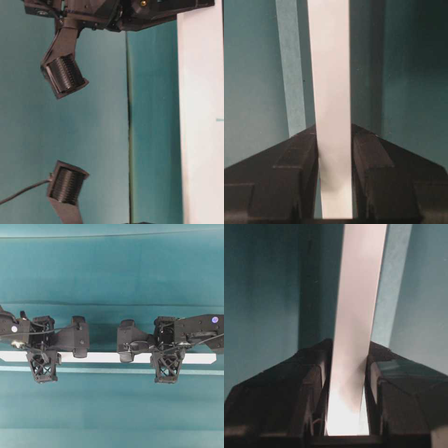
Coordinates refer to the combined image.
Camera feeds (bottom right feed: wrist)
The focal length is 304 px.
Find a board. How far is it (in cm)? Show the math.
Location: (359, 290)
Opposite edges: (335, 325), (371, 328)
Span in pixels = sqrt((371 - 335)**2 + (328 - 325)**2) = 36 px
Actual span ~ 1.5 cm
Distance from the camera = focal length * actual span / span in pixels = 304 * 1.5 / 36 = 12.7 cm
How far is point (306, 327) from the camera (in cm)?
18.7
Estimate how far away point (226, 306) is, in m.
0.18
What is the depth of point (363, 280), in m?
0.12
